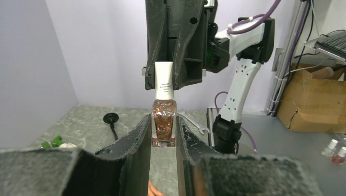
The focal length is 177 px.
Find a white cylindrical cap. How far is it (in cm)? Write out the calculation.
Pixel: (164, 80)
Endpoints: (164, 61), (164, 99)
Apparent span = 99 - 61 = 38 px
Physical span ≈ 2.9 cm
Depth = focal length × physical span / apparent span = 177 × 2.9 / 38 = 13.5 cm
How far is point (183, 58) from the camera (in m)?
0.149
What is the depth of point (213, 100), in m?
0.871
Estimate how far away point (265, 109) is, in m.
0.857
